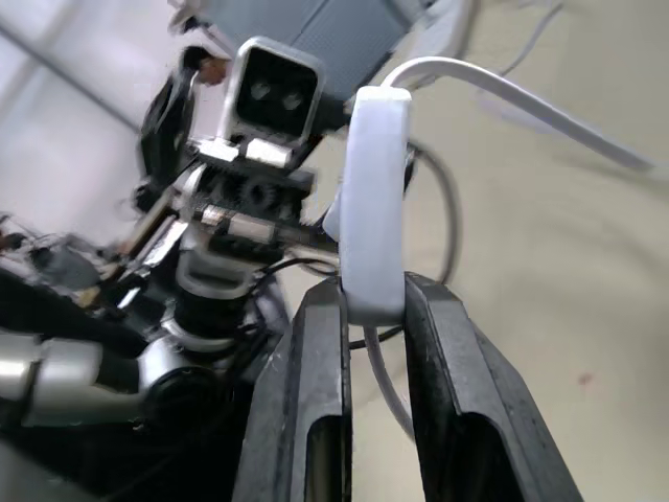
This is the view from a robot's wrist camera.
Prompt: The point at column 182, row 343: more than 50cm from the lens or not? (yes/no)
Response: no

Prompt: Determine whether the point at column 446, row 429 is positioned at a distance of less than 3cm from the camera. (yes/no)
Response: no

Prompt: What's the range from the camera to the point at column 385, row 238? (Unit: cm) Just the number.
Response: 9.2

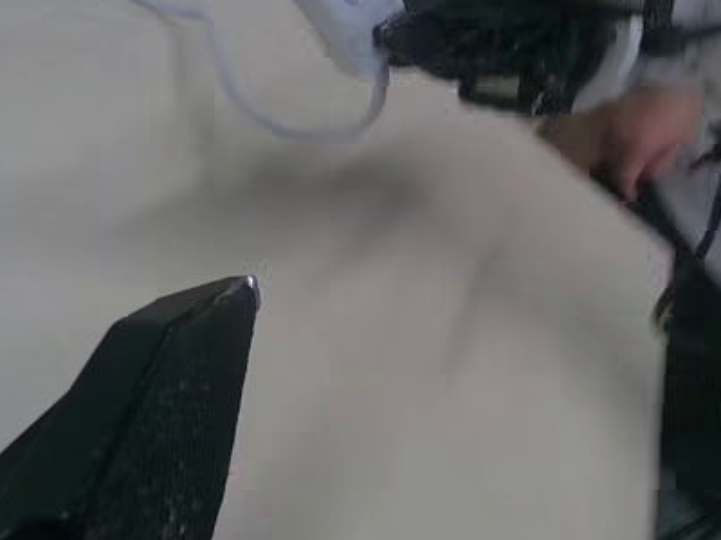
Prompt: The point at column 570, row 60: more than 40cm from the lens or not? (yes/no)
Response: no

Prompt: Determine whether the point at column 646, row 479 is positioned at a distance of less than 52cm from the camera. (yes/no)
Response: yes

Prompt: What's the range from the camera to the point at column 516, row 62? (Unit: cm) Just the number.
Response: 24.6

